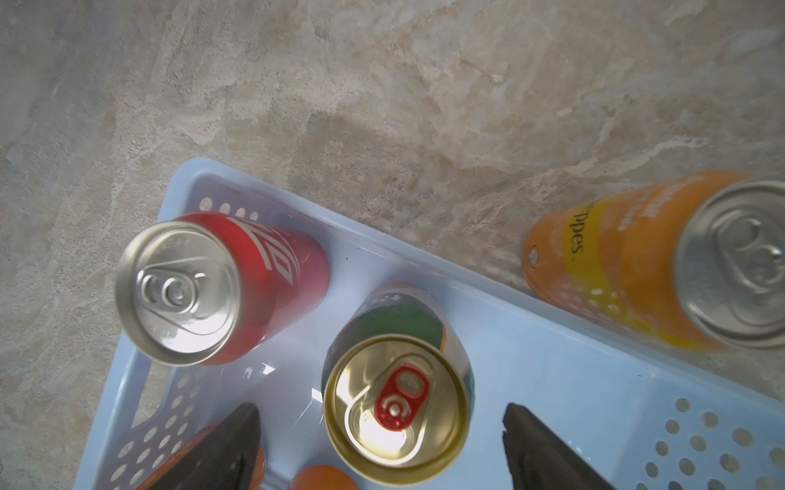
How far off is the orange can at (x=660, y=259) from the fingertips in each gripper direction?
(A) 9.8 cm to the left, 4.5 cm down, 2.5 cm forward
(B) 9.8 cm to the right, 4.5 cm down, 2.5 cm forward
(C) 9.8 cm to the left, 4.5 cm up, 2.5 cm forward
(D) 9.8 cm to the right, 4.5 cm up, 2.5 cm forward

(D)

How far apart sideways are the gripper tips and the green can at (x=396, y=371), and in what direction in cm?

0.5 cm to the right

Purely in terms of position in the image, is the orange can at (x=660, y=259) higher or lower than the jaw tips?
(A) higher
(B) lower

(A)

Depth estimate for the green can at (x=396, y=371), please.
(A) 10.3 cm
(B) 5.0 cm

(A)

